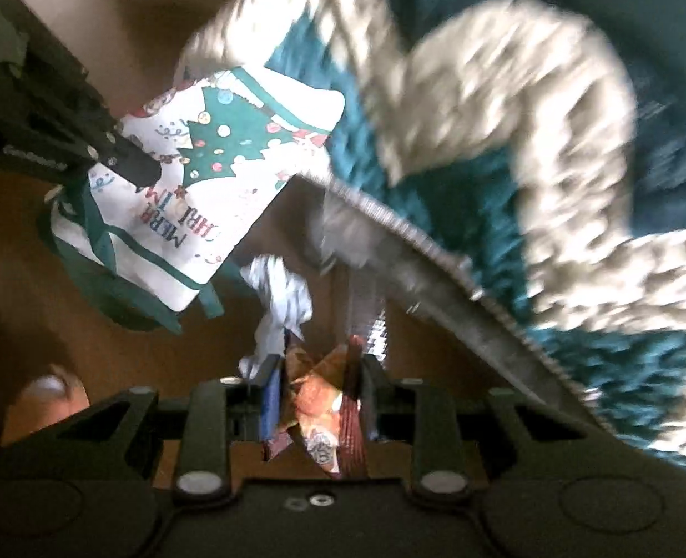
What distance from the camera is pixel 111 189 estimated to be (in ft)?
0.733

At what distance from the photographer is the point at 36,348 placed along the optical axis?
437 millimetres

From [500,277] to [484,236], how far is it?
29 mm

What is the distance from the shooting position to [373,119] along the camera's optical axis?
0.790ft

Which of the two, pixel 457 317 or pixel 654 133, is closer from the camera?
pixel 654 133

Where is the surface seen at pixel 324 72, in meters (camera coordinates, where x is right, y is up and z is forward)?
(-0.010, 0.129, 0.237)

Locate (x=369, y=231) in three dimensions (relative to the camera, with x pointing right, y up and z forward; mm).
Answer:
(26, 46, 397)

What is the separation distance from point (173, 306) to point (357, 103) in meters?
0.189

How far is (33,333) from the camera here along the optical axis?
0.444 meters

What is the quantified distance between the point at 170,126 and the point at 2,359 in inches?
18.77

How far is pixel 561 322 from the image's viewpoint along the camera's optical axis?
22.1cm

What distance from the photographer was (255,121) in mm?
210

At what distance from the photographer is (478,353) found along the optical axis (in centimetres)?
37.5

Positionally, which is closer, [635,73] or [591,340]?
[635,73]

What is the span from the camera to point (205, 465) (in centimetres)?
6.1

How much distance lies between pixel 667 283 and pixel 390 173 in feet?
0.603

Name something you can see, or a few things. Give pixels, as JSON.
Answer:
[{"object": "crumpled orange snack wrapper", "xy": [318, 401]}]

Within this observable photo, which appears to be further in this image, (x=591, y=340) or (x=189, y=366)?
(x=189, y=366)
